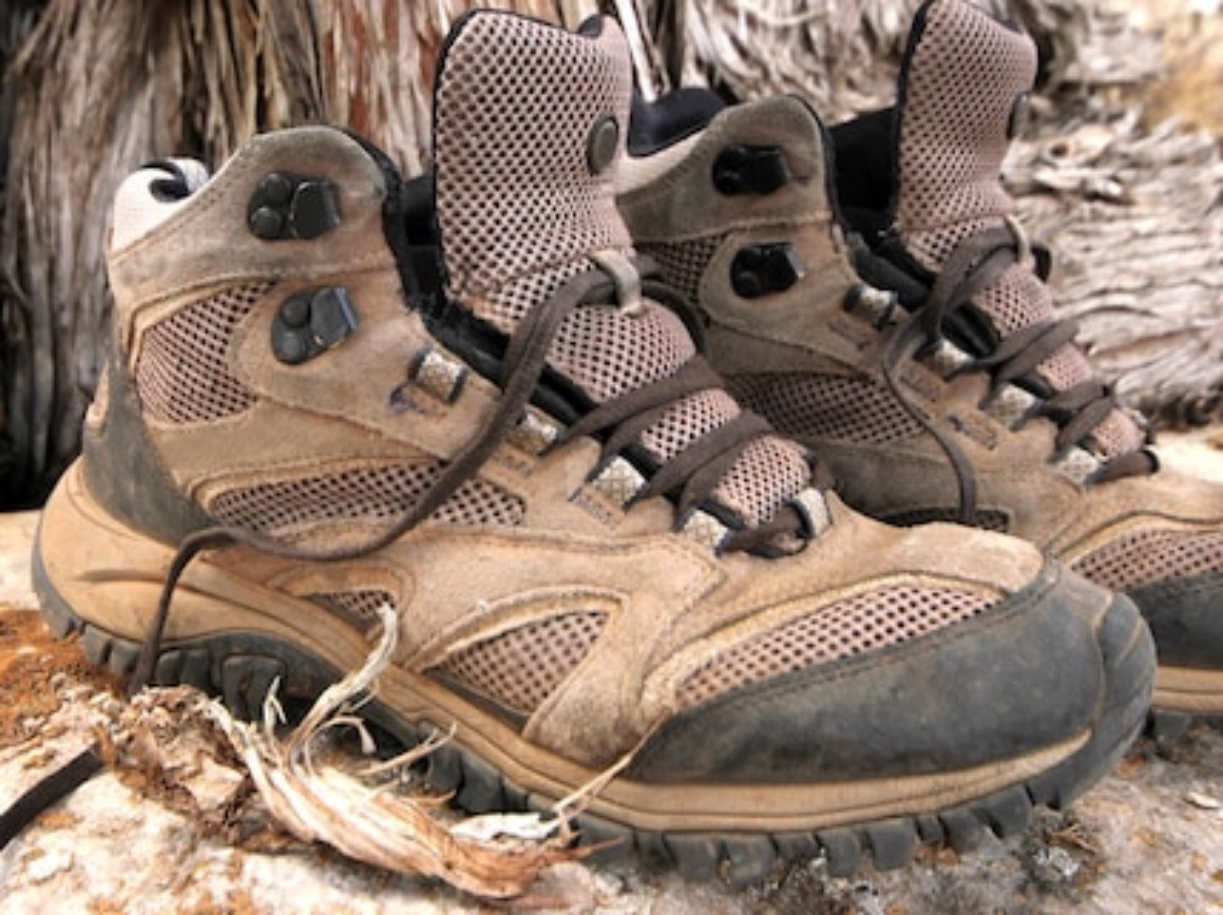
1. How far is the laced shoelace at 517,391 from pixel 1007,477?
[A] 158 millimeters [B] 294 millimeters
A
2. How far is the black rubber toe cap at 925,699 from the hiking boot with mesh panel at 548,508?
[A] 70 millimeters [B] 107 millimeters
B
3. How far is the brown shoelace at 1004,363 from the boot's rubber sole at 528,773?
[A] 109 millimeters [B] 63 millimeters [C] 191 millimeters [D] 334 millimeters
C
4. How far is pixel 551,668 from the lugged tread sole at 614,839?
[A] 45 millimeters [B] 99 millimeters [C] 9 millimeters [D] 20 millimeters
A
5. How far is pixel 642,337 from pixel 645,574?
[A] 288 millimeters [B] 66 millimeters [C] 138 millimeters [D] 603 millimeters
B
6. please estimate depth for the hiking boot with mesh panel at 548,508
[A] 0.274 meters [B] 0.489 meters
B
